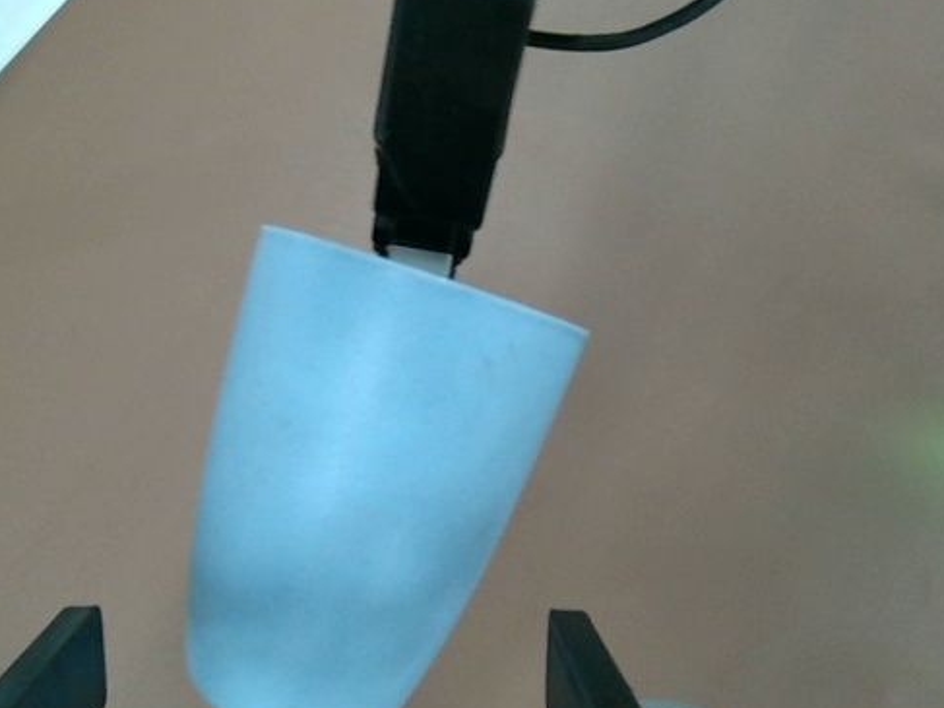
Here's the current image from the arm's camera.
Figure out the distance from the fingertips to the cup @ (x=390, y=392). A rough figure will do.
6 cm.
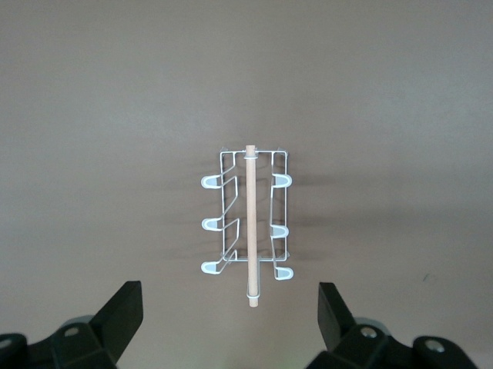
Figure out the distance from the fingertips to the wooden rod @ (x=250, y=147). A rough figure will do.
29 cm.
